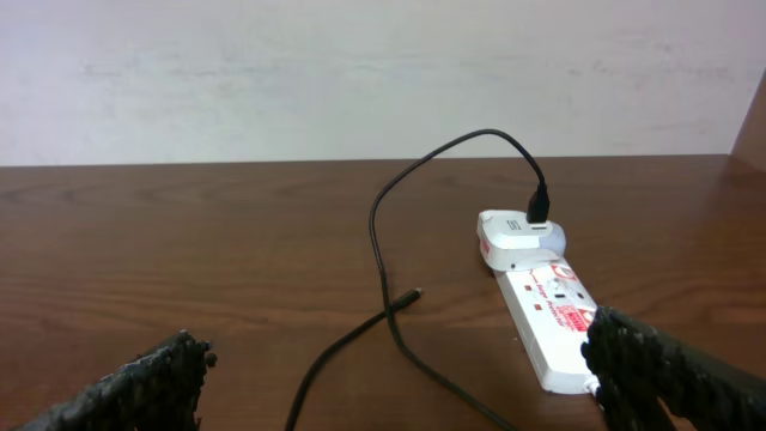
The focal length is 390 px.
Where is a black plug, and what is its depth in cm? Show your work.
Pixel: (539, 207)
Edge pixels: (537, 186), (537, 223)
Span in the image = 223 - 186 = 37 px
Actual span ~ 3.3 cm
Distance = focal length * actual span / span in the image = 390 * 3.3 / 37 = 34.8 cm
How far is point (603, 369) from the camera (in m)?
0.086
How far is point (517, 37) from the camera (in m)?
0.521
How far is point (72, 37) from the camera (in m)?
0.527
